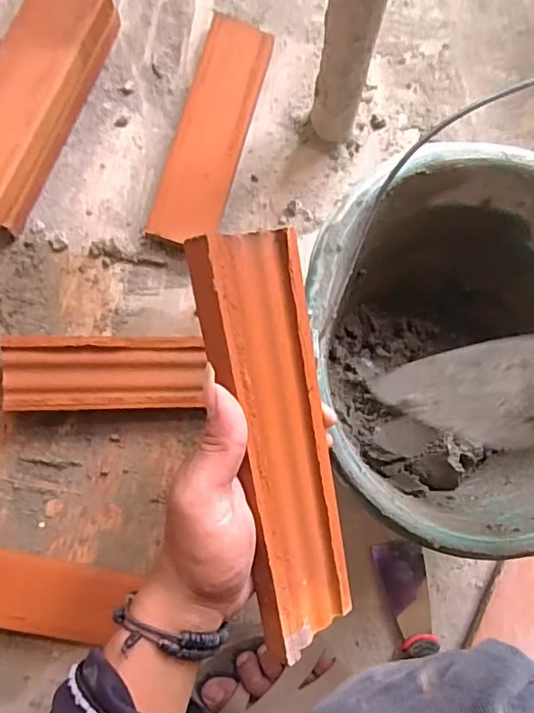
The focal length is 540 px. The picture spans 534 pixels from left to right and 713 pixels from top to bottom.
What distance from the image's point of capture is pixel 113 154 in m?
0.549

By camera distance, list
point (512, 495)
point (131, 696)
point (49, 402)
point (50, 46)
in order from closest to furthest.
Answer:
point (131, 696) < point (512, 495) < point (49, 402) < point (50, 46)

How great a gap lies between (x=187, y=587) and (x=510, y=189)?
343mm

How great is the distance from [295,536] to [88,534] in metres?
0.249

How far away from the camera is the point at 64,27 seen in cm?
51.7

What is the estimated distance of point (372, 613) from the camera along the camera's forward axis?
1.518ft

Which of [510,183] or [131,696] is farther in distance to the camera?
[510,183]

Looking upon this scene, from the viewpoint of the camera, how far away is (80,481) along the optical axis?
473 millimetres

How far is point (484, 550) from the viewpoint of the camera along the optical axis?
31.4cm

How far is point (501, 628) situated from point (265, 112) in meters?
0.542

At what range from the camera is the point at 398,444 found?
452mm

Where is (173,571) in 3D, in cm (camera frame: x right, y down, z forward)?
(-4.5, 10.5, 24.9)

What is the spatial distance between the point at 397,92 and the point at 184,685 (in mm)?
575

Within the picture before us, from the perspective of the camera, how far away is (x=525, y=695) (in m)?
0.128

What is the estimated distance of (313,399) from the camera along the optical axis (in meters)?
0.300

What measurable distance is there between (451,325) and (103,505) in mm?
360

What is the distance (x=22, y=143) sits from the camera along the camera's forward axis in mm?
498

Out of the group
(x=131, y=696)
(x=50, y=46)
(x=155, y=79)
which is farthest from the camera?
(x=155, y=79)

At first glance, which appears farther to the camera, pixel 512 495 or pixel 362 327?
pixel 362 327

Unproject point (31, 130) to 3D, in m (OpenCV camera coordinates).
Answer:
(-0.191, -0.177, 0.501)

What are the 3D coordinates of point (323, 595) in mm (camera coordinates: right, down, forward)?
(34, 146, 304)

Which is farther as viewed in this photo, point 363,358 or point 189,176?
point 189,176

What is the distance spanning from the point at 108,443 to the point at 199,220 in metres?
0.215
